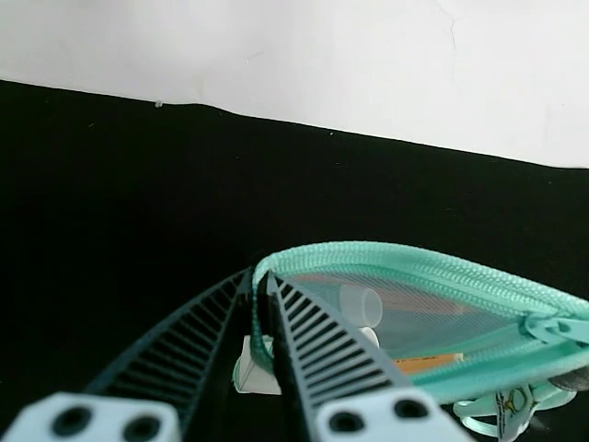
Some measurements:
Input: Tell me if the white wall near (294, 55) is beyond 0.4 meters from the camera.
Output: nope
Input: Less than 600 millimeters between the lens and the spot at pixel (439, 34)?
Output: yep
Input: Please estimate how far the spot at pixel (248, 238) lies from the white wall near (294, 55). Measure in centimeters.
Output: 12.4 centimeters
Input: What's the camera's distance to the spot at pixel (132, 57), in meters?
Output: About 0.257 meters from the camera.
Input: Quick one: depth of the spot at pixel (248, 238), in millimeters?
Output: Estimated at 263 millimeters.
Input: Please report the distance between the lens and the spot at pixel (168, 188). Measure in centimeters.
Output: 25.5 centimeters.
